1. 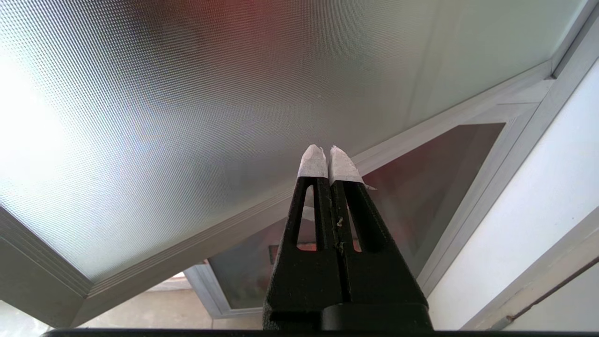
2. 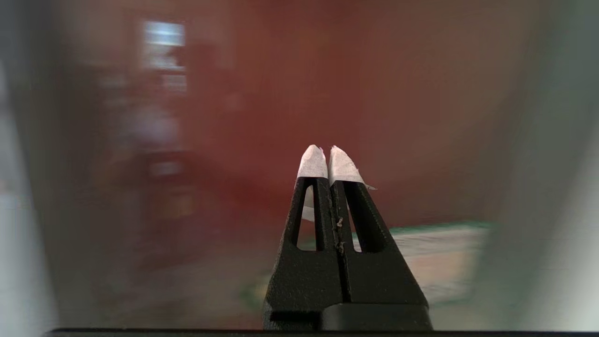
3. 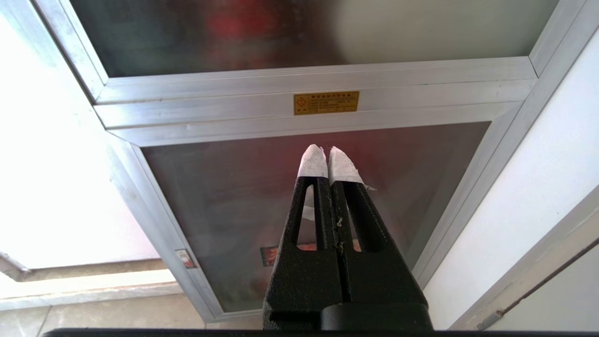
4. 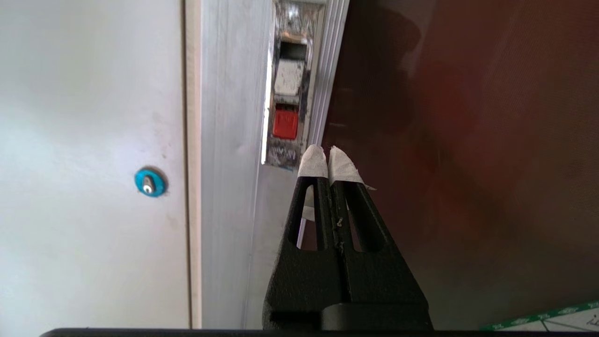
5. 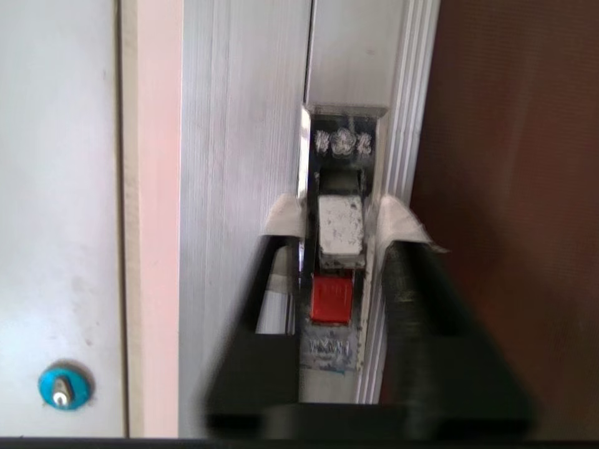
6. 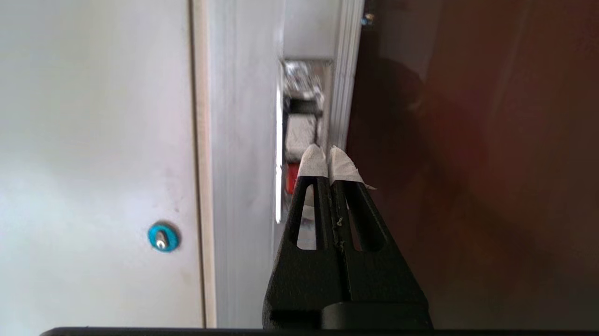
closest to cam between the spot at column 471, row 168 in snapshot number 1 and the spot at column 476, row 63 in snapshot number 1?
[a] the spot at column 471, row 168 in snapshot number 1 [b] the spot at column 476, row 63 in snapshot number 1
b
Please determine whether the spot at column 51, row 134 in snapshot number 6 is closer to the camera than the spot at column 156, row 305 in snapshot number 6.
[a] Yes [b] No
a
